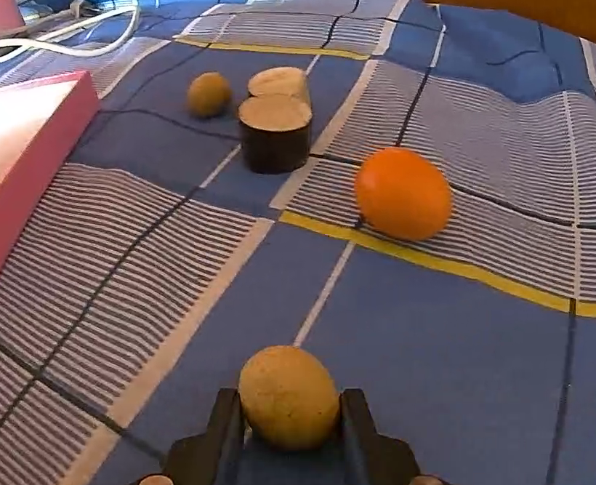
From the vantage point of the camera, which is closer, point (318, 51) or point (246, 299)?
point (246, 299)

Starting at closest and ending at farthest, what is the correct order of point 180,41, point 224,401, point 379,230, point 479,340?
1. point 224,401
2. point 479,340
3. point 379,230
4. point 180,41

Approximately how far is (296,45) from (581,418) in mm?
292

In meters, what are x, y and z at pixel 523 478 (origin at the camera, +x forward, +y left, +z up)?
(0.107, -0.068, -0.068)

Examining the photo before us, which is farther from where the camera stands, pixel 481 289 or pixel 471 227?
pixel 471 227

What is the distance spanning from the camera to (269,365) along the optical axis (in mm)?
110

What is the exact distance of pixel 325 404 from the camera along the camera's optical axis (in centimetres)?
10.8

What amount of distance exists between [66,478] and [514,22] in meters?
0.416

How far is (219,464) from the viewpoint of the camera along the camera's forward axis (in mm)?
83

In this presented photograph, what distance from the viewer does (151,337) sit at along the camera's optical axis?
0.490 ft

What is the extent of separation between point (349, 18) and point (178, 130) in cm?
16.8

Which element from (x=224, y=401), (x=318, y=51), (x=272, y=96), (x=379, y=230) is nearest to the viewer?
(x=224, y=401)

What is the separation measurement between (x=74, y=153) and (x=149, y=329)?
5.61 inches

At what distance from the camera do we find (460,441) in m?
0.118

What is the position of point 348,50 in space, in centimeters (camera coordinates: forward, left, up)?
(29.4, -3.6, 13.6)

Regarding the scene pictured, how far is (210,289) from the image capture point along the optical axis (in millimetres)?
164

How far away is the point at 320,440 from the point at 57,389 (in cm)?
9.3

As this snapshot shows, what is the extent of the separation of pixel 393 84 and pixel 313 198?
0.373 feet

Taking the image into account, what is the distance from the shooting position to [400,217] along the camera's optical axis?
0.163 meters

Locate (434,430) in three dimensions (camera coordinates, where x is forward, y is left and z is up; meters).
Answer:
(0.122, -0.042, -0.056)

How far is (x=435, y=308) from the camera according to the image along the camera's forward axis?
154mm

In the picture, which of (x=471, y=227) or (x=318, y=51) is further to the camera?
(x=318, y=51)

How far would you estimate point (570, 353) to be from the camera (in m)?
0.135
